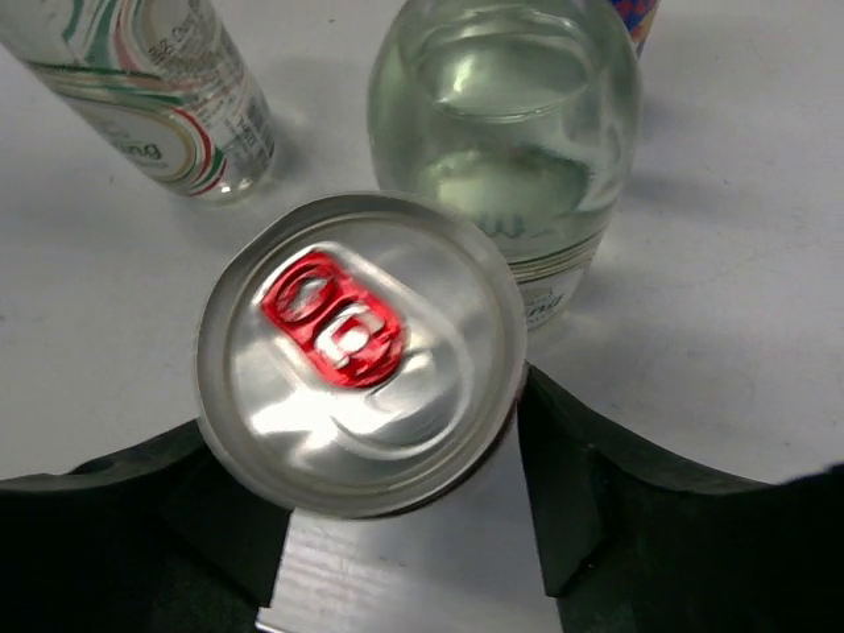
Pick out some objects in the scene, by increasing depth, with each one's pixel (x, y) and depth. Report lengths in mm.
- clear glass bottle: [522, 118]; 96 mm
- clear glass bottle: [165, 83]; 174 mm

